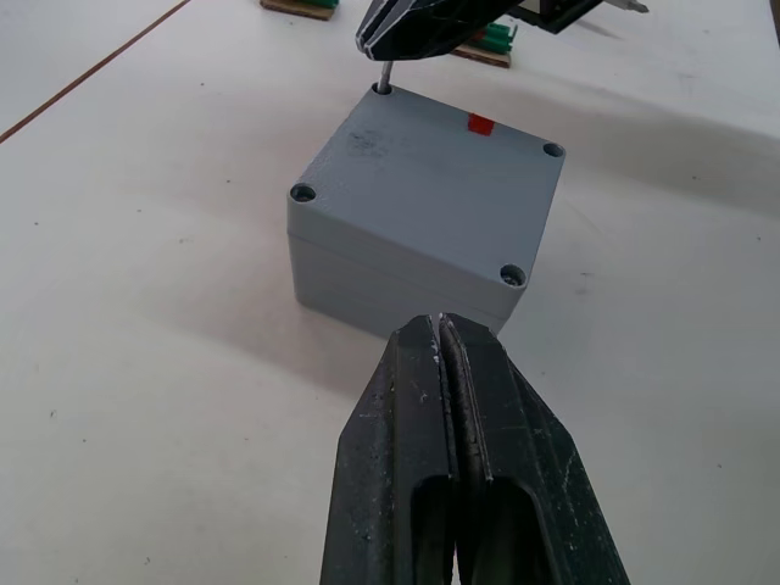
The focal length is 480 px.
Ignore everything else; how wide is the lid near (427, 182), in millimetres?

74 millimetres

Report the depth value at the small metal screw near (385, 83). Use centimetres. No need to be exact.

17 centimetres

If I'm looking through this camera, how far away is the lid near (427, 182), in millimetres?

151 millimetres

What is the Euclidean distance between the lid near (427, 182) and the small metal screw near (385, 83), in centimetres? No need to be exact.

5 centimetres

